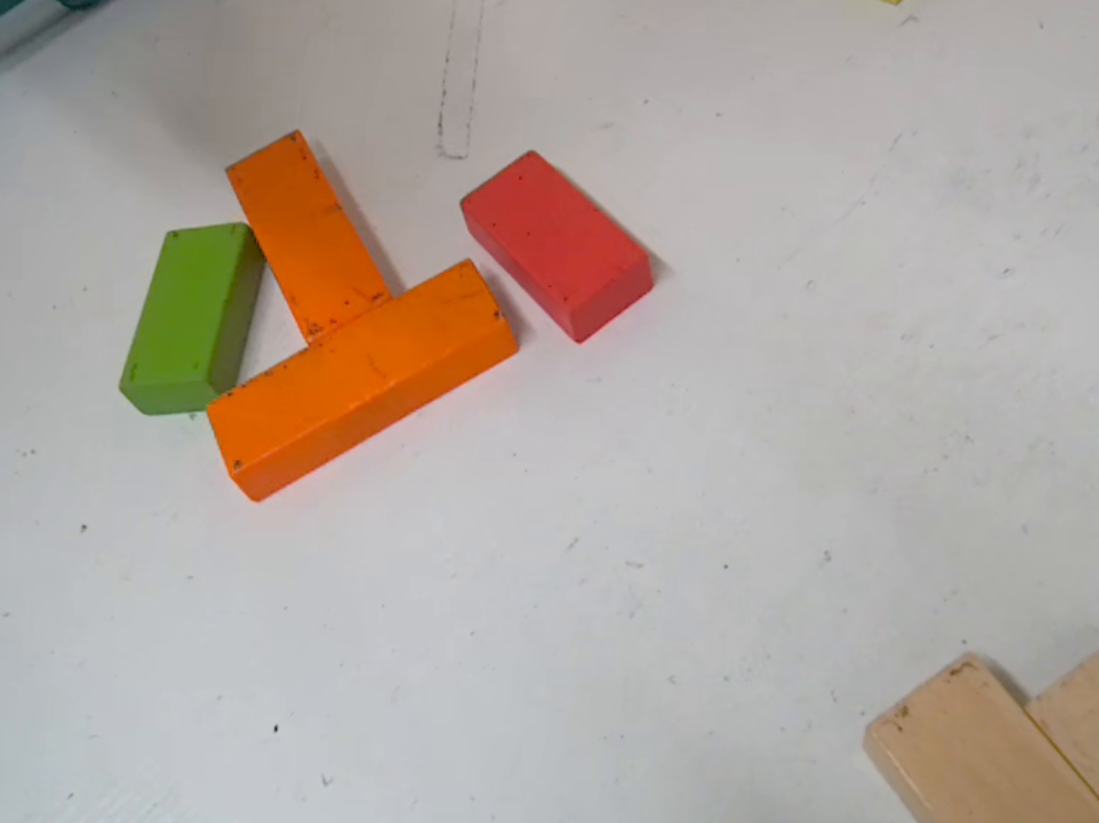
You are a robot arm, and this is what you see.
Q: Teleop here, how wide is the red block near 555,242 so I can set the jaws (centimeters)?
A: 3.3 centimeters
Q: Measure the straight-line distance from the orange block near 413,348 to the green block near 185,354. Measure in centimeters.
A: 7.5 centimeters
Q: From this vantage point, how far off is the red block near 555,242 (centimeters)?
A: 28.8 centimeters
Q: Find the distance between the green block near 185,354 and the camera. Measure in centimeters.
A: 29.4 centimeters
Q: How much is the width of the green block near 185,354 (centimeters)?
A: 3.5 centimeters
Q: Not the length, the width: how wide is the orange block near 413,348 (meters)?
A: 0.033 meters
